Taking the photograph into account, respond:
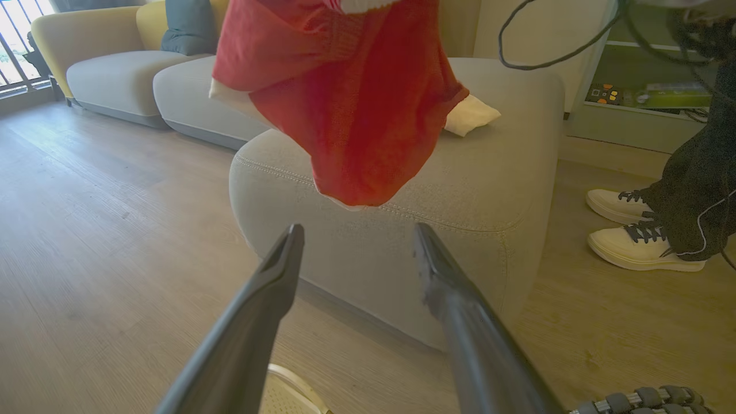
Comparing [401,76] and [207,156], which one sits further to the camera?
[207,156]

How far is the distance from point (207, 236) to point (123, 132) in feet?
4.21

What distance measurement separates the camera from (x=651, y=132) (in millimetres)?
1199

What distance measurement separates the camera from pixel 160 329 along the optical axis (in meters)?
0.61

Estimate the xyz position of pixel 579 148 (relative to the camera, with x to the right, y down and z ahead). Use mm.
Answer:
(992, -241, 1288)

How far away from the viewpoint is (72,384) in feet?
1.68

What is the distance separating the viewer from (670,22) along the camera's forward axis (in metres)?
1.07

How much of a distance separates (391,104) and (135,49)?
2.80 m

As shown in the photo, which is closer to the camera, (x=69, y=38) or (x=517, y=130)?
(x=517, y=130)

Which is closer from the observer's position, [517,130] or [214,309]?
[517,130]

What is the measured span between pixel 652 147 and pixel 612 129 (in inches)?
7.24

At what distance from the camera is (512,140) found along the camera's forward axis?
47.6cm

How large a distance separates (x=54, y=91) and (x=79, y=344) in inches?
115.30

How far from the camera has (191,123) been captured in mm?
1300

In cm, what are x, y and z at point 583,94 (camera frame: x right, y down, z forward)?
(105.0, -51.3, 132.8)

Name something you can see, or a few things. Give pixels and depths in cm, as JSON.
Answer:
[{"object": "seat", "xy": [460, 190], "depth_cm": 37.2}]

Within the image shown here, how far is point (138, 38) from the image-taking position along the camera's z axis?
2.04 metres

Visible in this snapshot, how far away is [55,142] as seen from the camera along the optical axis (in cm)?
153.3
